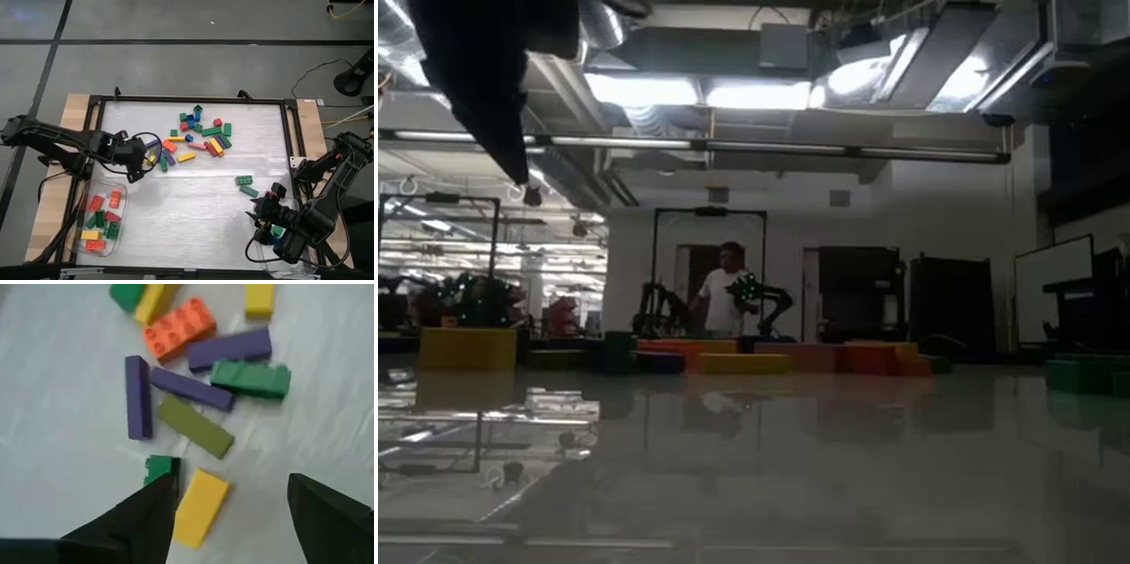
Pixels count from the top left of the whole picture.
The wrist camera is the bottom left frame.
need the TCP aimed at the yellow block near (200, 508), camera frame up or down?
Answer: down
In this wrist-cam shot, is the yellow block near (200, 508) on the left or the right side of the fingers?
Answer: left
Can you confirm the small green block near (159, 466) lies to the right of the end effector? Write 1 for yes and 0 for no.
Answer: 0
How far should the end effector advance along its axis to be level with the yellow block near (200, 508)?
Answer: approx. 9.7 cm
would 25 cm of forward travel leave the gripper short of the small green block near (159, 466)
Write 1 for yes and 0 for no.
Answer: 0
